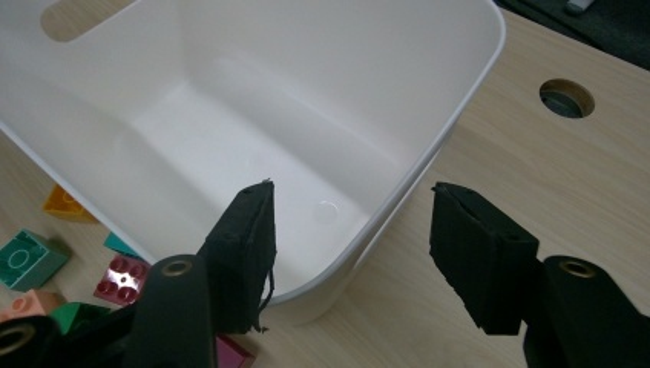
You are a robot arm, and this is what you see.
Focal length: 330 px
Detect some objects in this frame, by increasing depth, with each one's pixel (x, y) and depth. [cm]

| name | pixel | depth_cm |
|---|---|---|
| teal toy block | [69, 316] | 20.4 |
| orange toy block | [32, 302] | 21.9 |
| teal toy block | [112, 241] | 22.6 |
| teal toy block | [28, 259] | 23.2 |
| dark red toy block | [123, 281] | 23.3 |
| orange toy block | [60, 204] | 25.8 |
| white plastic bin | [154, 118] | 30.7 |

